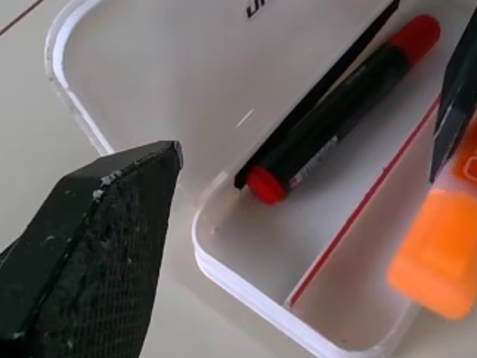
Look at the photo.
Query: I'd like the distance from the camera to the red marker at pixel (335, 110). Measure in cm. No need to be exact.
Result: about 25 centimetres
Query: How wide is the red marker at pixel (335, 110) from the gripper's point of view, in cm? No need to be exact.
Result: about 2 centimetres
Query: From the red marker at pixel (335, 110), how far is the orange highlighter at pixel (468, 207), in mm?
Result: about 82 millimetres
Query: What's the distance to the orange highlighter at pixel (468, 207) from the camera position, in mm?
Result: about 185 millimetres
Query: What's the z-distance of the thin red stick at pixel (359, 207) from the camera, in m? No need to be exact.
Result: about 0.23 metres
